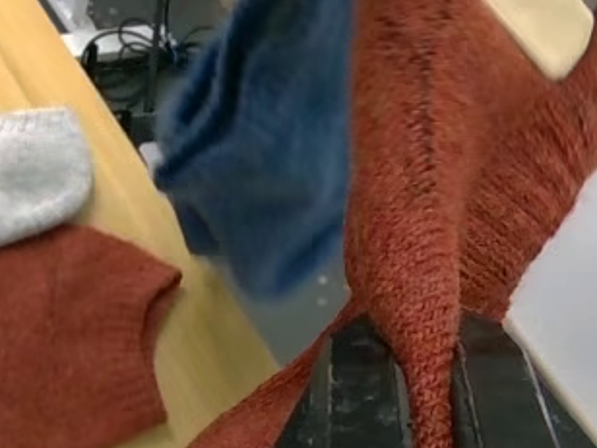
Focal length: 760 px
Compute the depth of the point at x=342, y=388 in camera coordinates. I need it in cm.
Looking through the camera, the point at x=342, y=388 is about 7.3 cm away.
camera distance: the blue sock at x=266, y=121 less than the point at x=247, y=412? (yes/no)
no
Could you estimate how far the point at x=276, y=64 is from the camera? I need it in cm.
The point at x=276, y=64 is at a depth of 17.0 cm.
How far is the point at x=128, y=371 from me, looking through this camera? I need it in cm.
The point at x=128, y=371 lies at roughly 27.5 cm from the camera.
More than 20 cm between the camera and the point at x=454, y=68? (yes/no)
no
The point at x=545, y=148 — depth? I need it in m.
The z-distance from the camera to the point at x=545, y=148 is 0.109 m.
